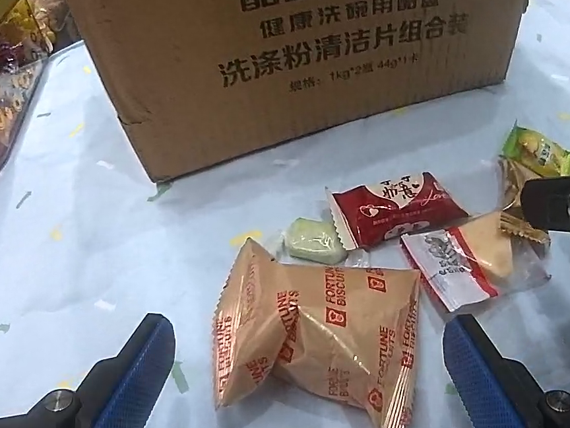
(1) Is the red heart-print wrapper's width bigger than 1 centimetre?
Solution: yes
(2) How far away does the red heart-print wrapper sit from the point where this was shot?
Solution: Looks like 17.1 centimetres.
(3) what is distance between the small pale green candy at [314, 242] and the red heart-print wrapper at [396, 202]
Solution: Best guess: 3.9 centimetres.
